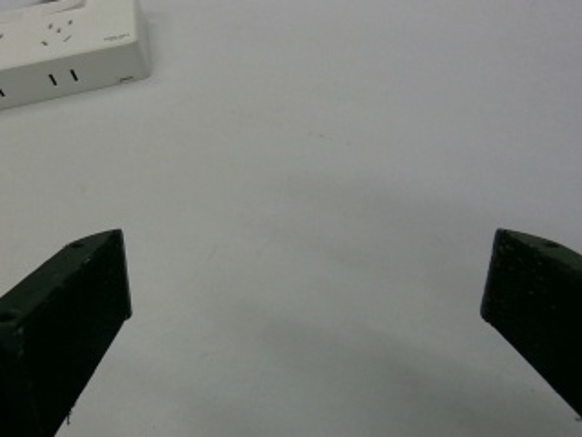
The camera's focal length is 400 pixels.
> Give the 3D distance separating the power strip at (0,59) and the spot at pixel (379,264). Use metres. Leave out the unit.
0.241
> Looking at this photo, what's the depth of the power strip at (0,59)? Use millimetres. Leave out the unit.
220
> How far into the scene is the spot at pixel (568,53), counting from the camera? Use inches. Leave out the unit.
9.2
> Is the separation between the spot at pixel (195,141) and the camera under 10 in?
Yes
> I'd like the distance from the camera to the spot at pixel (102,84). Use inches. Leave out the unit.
9.3
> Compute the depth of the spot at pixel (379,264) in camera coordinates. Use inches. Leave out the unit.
5.9
